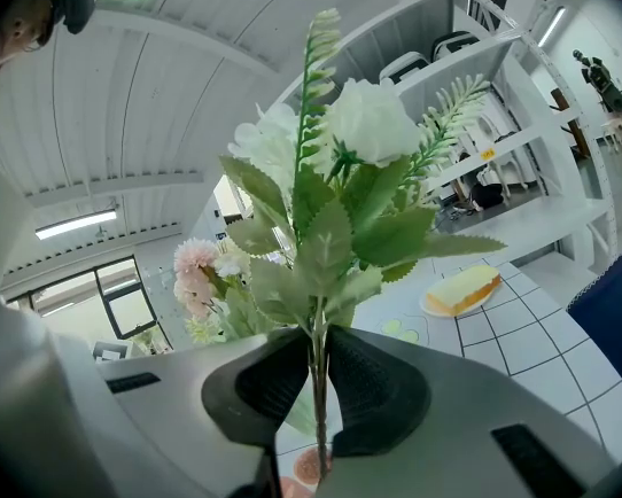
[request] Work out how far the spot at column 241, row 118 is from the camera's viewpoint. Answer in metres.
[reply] Looking through the camera, the spot at column 241, row 118 is about 1.839 m away.
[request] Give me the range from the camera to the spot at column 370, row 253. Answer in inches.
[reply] In camera coordinates, the spot at column 370, row 253 has a depth of 3.9 in.
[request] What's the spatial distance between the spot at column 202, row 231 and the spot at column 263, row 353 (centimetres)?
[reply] Between the spot at column 202, row 231 and the spot at column 263, row 353, the distance is 450.6 cm.
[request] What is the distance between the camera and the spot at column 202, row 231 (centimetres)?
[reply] In this image, the depth of the spot at column 202, row 231 is roughly 375.1 cm.
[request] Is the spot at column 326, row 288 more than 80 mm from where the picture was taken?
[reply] yes
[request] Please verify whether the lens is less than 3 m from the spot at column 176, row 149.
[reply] yes
